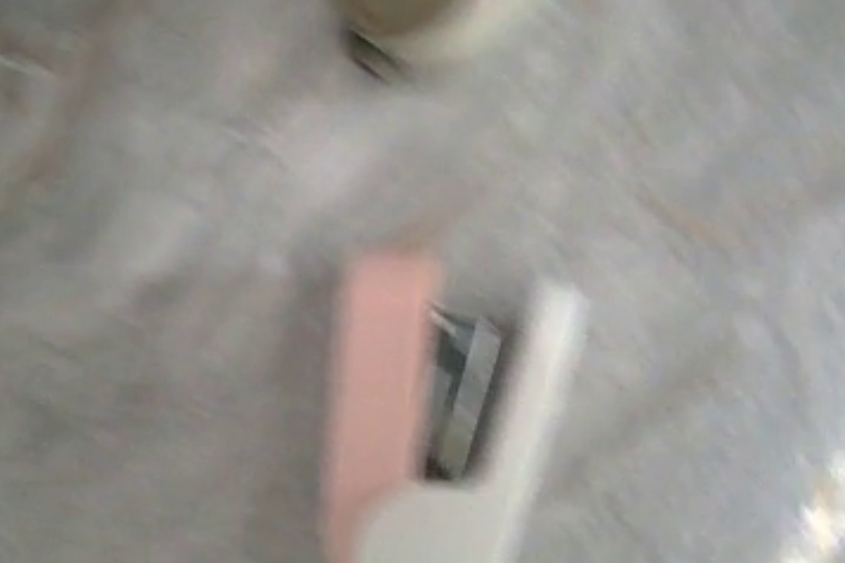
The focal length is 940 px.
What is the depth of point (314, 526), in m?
0.190
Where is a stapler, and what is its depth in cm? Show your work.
Pixel: (442, 421)
Edge pixels: (331, 423), (539, 472)
Apparent size = √((539 - 331)² + (472 - 423)²) = 214 px
Actual size ≈ 3.8 cm
Depth = focal length × actual size / apparent size = 940 × 3.8 / 214 = 16.7 cm
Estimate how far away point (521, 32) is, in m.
0.184
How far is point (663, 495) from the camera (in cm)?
18.0
